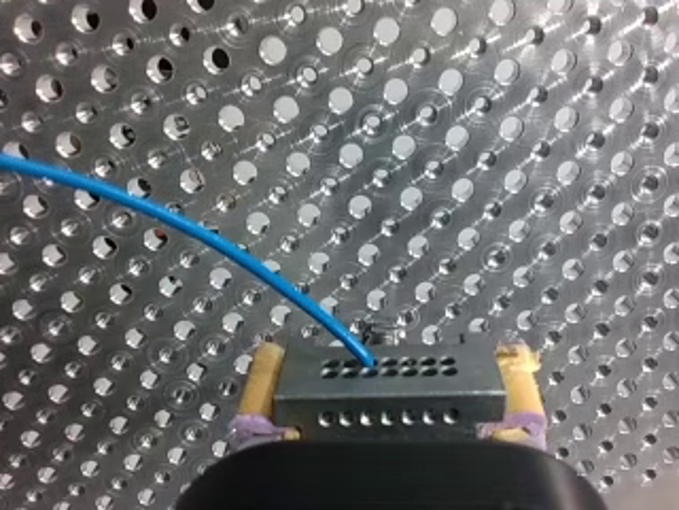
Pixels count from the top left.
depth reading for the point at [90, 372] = 27.5 cm
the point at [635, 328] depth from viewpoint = 26.5 cm
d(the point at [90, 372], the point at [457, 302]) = 15.6 cm
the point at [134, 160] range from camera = 24.3 cm
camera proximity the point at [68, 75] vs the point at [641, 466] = the point at [68, 75]
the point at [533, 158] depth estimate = 23.8 cm
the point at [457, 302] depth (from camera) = 26.2 cm
